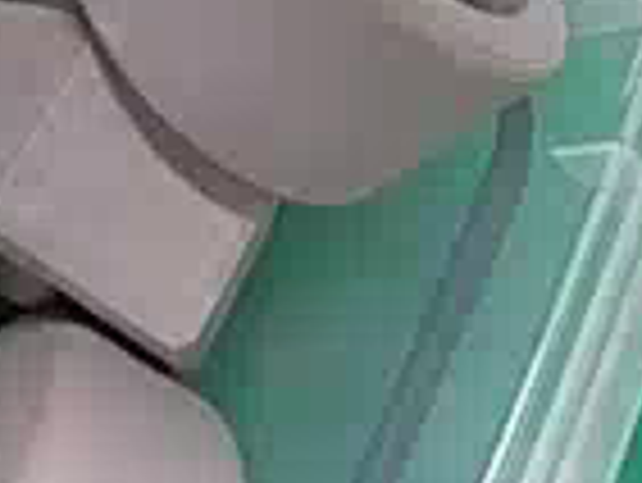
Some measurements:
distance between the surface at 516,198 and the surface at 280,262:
6.9 centimeters
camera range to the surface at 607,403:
19.4 centimeters
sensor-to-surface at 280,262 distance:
25.2 centimeters
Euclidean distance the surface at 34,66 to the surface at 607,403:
12.3 centimeters
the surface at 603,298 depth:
19.5 centimeters
